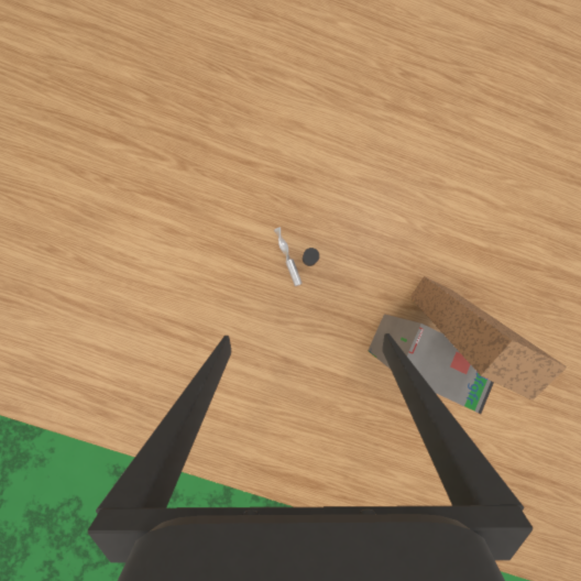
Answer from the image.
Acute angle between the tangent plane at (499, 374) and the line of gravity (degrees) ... 68 deg
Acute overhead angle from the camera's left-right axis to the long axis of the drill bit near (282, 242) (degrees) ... 69 deg
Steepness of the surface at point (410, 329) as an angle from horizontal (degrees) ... 90 deg
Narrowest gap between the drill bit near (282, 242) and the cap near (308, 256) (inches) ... 0.5 inches
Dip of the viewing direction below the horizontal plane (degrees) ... 90 deg
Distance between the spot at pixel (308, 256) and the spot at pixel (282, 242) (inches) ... 1.9 inches
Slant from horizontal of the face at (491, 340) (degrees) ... 90 deg
